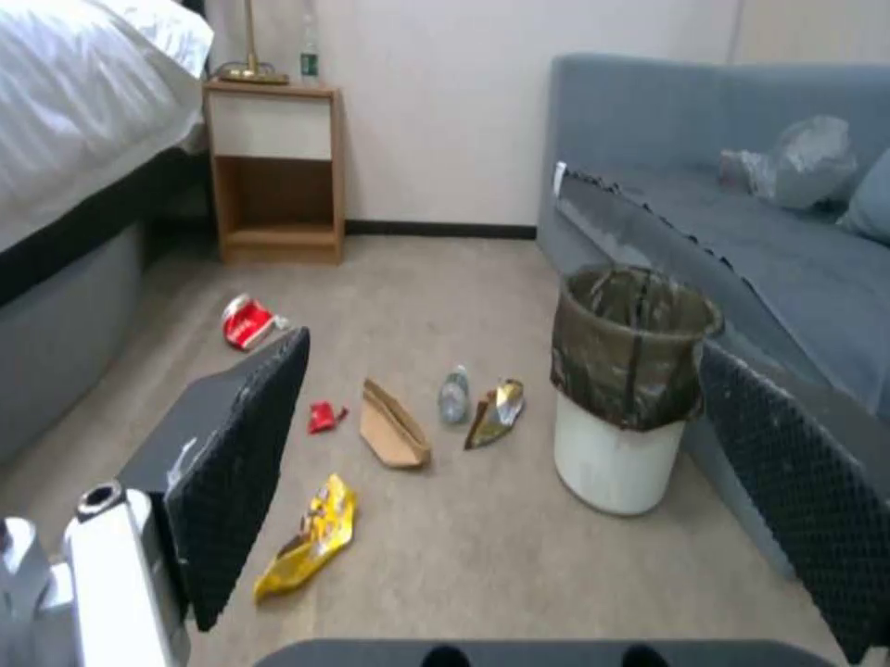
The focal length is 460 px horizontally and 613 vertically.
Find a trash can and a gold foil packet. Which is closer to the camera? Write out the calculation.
Trash can: at (603, 401), depth ~ 68.4 cm
Gold foil packet: at (499, 410), depth ~ 92.3 cm
Compare the depths: 68.4 < 92.3
Closer: trash can
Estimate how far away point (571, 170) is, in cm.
145.2
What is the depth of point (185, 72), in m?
1.135
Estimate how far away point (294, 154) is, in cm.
144.6
